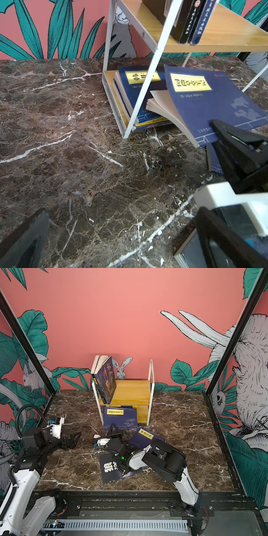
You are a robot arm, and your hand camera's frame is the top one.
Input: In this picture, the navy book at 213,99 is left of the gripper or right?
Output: Hmm, right.
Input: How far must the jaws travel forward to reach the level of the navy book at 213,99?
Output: Roughly 18.7 centimetres.
